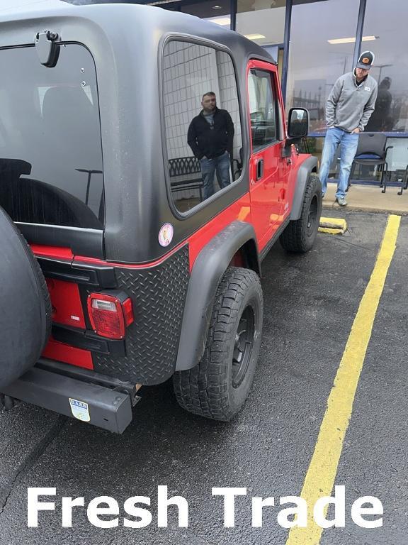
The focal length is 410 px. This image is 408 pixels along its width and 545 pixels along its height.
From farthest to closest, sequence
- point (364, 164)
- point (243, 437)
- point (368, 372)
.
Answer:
point (364, 164), point (368, 372), point (243, 437)

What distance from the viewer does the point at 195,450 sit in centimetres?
224

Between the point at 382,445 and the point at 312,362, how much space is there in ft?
2.55

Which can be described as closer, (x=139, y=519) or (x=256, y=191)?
(x=139, y=519)

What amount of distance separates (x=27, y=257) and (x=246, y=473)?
4.91ft

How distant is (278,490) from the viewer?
2002 mm

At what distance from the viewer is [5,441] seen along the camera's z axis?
229 cm

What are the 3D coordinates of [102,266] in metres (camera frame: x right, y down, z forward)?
(-0.40, -0.02, 1.60)

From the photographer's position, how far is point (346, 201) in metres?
6.73

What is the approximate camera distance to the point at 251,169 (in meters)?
2.70

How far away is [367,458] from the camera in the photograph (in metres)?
2.14

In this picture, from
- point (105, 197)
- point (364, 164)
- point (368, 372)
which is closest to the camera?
point (105, 197)

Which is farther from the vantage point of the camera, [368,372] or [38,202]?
[368,372]

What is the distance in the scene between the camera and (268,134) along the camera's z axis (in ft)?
10.5

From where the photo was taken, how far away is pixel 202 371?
6.86 feet

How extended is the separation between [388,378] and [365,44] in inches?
280

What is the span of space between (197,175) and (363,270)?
9.86ft

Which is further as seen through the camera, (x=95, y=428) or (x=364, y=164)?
(x=364, y=164)

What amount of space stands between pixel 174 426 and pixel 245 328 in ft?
2.35

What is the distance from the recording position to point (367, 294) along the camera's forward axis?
12.7 ft

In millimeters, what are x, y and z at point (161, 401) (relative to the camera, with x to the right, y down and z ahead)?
(-269, 807, 2576)

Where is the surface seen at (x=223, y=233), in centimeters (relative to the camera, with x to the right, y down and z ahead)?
(11, -21, 224)

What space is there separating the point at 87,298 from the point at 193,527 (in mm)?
1141
